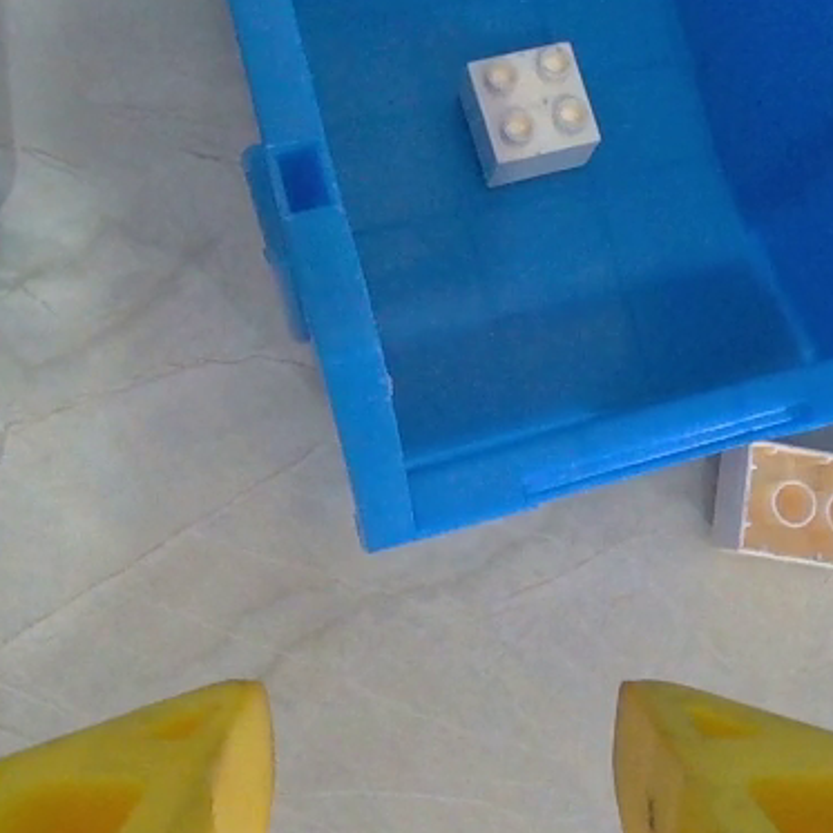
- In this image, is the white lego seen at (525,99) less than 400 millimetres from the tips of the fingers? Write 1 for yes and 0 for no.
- 1
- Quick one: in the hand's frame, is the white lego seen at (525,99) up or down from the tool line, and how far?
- 39 millimetres up
